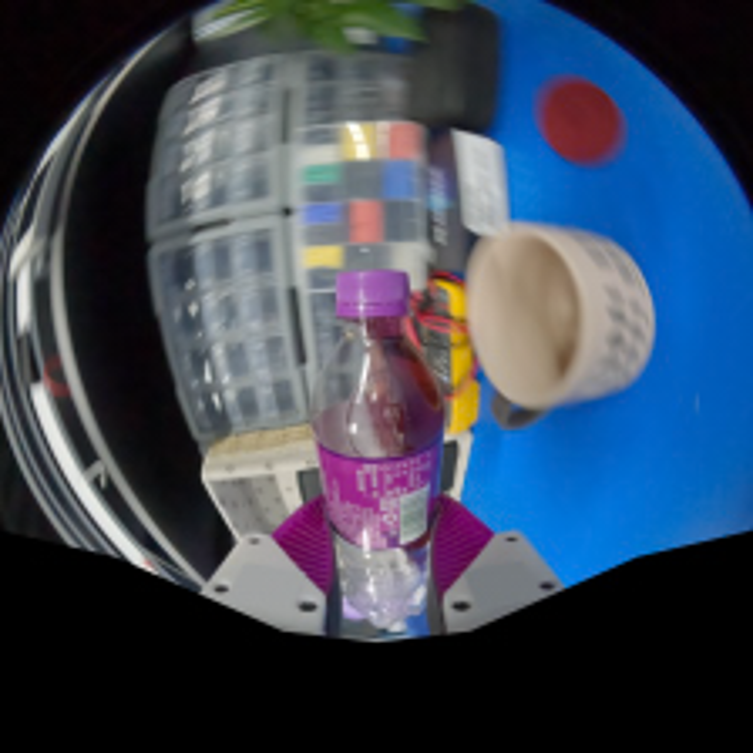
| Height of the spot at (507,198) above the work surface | 0.0 centimeters |
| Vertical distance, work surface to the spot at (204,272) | 30.2 centimeters |
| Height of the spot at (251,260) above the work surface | 24.3 centimeters |
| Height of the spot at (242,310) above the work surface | 26.1 centimeters |
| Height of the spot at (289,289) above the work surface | 20.1 centimeters |
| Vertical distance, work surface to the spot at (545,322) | 2.9 centimeters |
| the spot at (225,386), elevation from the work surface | 30.5 centimeters |
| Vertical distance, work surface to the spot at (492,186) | 1.9 centimeters |
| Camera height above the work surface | 19.3 centimeters |
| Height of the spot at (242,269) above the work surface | 25.4 centimeters |
